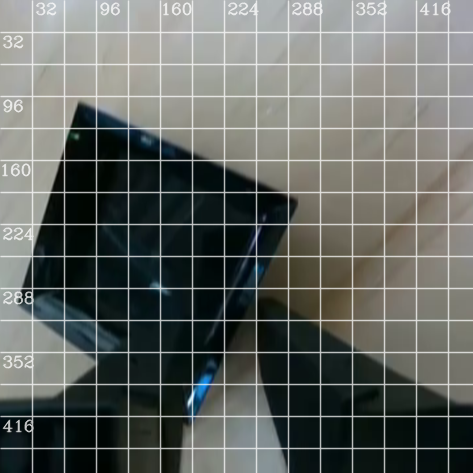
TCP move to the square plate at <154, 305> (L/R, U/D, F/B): left by 1.8 cm, up by 0.1 cm, forward by 0.3 cm
